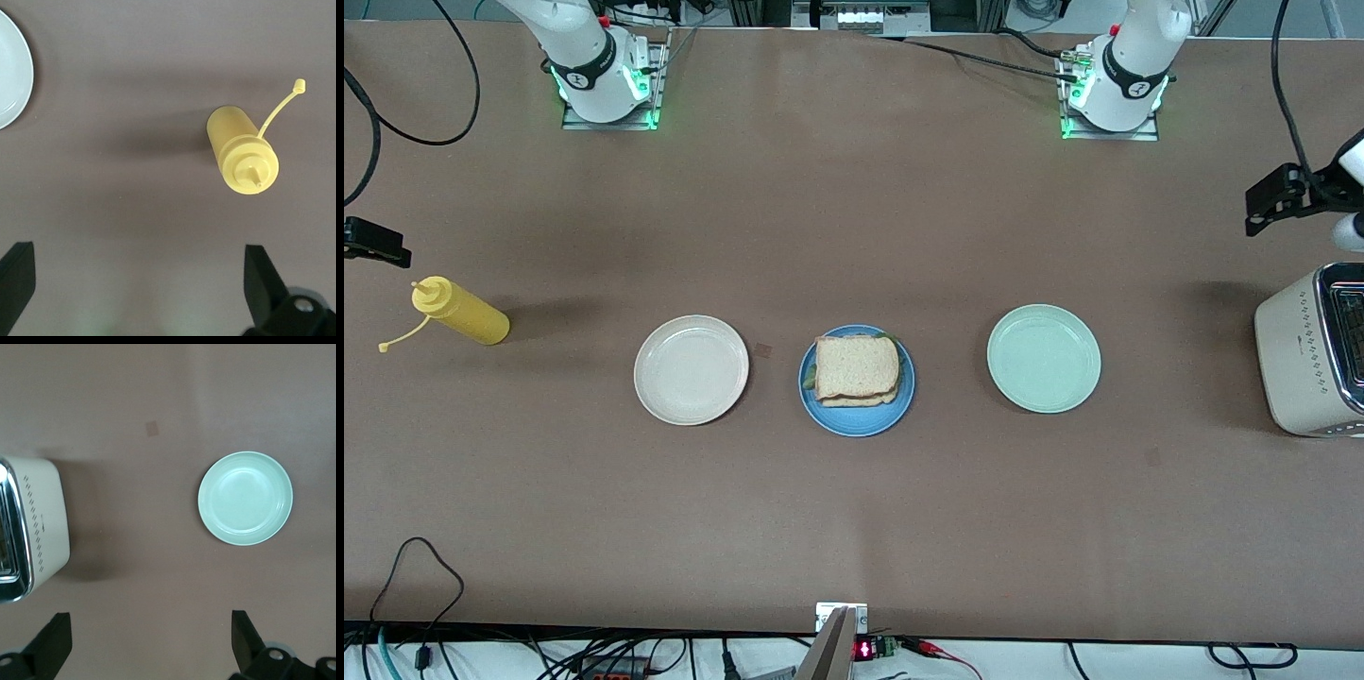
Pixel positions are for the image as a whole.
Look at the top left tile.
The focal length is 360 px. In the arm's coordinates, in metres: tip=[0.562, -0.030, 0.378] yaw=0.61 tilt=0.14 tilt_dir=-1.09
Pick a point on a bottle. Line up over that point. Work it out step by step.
Bottle: pixel (242, 149)
Going straight down, the gripper lands at: (160, 97)
Offset right in the image ≈ 0.092 m
Offset up in the image ≈ -0.026 m
Image right, in the arm's axes = (cos(yaw), sin(yaw)) = (cos(0.61), sin(0.61)) = (0.820, 0.573)
Image up, in the arm's axes = (-sin(yaw), cos(yaw)) = (-0.573, 0.820)
Move = offset right × image right + offset up × image up = 0.092 × (0.820, 0.573) + (-0.026) × (-0.573, 0.820) = (0.090, 0.031) m
Goal = tip + move = (0.562, -0.030) + (0.090, 0.031) = (0.652, 0.001) m
Length of the move = √(0.090² + 0.031²) = 0.095 m
Lined up before moving (within 0.02 m)? 0.095 ≥ 0.02, so no
